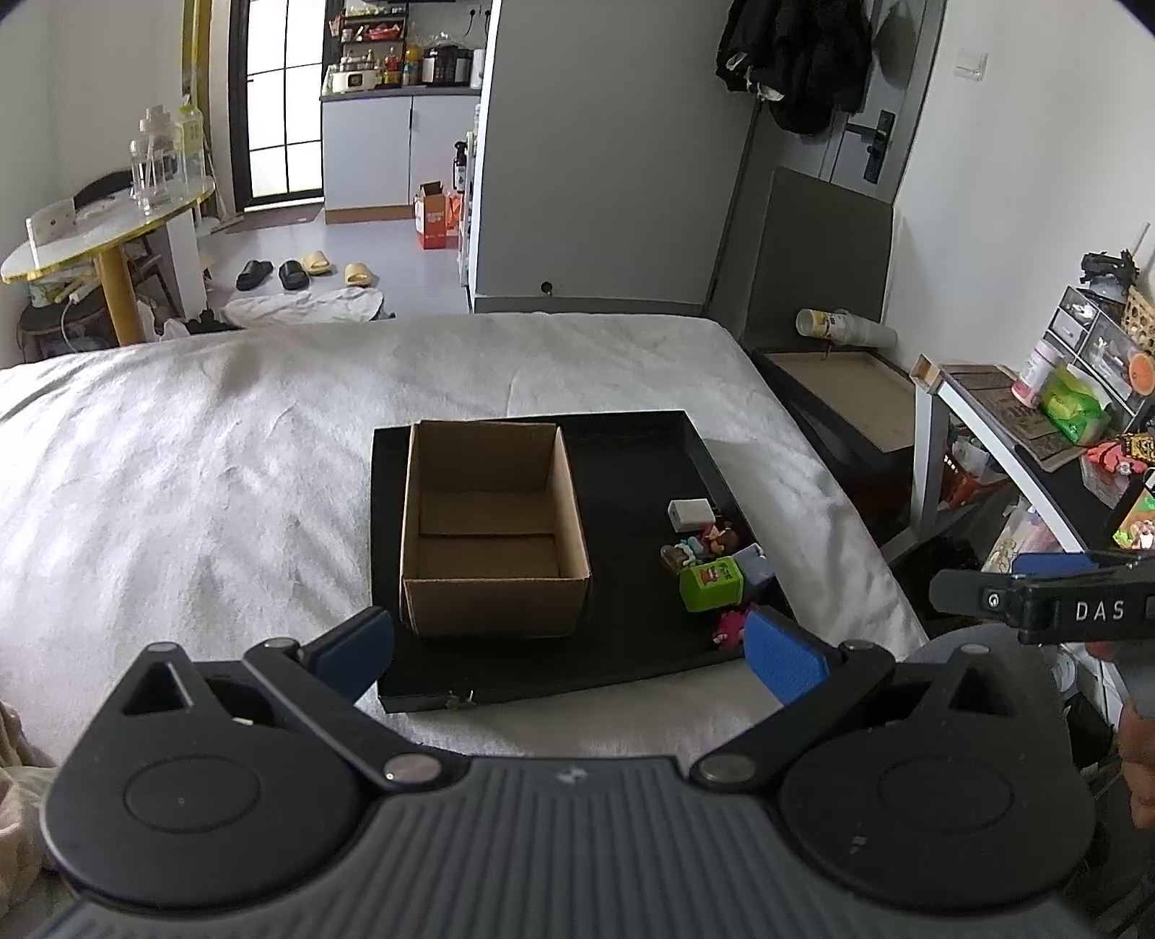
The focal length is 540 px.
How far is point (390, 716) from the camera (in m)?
0.390
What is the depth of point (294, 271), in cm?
183.7
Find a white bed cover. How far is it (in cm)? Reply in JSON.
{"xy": [217, 448], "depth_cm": 59.5}
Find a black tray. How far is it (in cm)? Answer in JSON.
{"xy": [636, 463], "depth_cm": 65.1}
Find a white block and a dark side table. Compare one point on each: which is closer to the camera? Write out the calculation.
White block: at (690, 515), depth ≈ 57.9 cm
Dark side table: at (852, 398), depth ≈ 88.8 cm
Compare the depths: 57.9 < 88.8
Answer: white block
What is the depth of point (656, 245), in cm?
175.3
